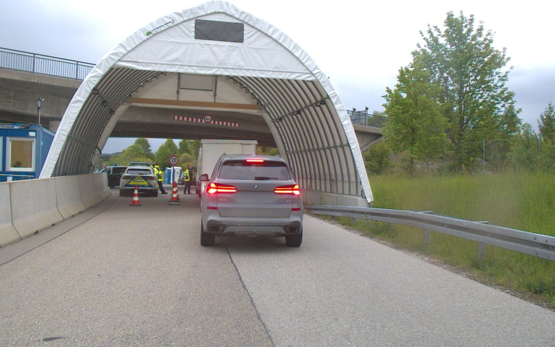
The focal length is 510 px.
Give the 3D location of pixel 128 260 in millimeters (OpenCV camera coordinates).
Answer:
(-2403, 1340, 8197)

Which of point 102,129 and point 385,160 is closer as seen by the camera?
point 102,129

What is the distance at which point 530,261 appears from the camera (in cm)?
815

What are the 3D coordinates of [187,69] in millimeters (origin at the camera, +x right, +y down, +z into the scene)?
(-2912, -3195, 16352)

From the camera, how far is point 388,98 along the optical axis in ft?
93.9

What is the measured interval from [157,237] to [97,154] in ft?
52.1

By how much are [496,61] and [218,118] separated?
2036cm

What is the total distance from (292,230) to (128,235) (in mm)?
4055

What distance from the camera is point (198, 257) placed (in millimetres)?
8612

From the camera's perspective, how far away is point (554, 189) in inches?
460

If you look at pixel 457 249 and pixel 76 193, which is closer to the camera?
pixel 457 249

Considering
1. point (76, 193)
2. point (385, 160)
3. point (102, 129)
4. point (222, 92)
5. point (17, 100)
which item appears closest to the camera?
point (76, 193)

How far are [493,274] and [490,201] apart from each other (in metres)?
4.41

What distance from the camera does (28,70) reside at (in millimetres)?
29732

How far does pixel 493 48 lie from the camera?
31.3 metres

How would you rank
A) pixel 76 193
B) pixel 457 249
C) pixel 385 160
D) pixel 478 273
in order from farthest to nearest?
pixel 385 160, pixel 76 193, pixel 457 249, pixel 478 273

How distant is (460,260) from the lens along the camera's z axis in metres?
8.71

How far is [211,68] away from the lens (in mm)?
16491

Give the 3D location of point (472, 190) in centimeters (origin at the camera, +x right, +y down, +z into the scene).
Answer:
(543, 46, 1426)

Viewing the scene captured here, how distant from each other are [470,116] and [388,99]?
25.7 feet

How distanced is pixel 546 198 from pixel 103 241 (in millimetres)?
9275

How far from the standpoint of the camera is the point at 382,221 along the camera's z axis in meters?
12.9

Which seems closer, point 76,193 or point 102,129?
point 76,193
